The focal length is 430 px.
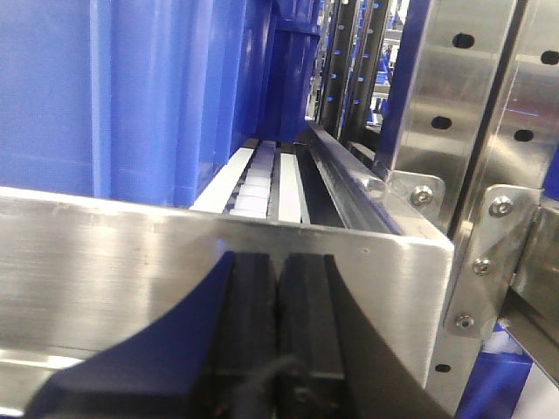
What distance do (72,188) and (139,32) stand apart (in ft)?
0.231

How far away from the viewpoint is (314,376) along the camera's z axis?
68 millimetres

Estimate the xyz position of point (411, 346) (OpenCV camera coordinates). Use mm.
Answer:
(54, 60, 166)

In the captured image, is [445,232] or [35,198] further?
[445,232]

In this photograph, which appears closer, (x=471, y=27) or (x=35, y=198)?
(x=35, y=198)

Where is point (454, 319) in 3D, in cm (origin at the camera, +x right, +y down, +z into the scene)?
(14.1, 9.8, 33.1)

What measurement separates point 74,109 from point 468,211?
0.829 feet

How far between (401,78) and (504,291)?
17.8 centimetres

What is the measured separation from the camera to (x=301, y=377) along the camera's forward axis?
0.069 m

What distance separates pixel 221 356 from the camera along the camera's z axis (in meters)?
0.073

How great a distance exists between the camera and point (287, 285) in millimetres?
97

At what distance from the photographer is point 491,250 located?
310mm

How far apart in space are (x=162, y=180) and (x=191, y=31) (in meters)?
0.068

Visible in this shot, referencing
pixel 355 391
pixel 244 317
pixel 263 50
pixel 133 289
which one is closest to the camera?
pixel 355 391

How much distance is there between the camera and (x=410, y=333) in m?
0.164

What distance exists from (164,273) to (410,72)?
194 mm

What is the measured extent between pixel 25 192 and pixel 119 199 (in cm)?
3.7

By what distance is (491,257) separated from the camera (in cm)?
31.2

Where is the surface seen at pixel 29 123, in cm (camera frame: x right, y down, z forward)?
(-10.8, -3.0, 19.5)

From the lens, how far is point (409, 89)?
26.2 cm

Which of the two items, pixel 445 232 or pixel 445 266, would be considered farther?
pixel 445 232

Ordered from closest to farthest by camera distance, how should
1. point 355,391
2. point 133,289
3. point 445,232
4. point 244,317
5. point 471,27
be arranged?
point 355,391, point 244,317, point 133,289, point 471,27, point 445,232

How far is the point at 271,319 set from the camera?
8.7 centimetres
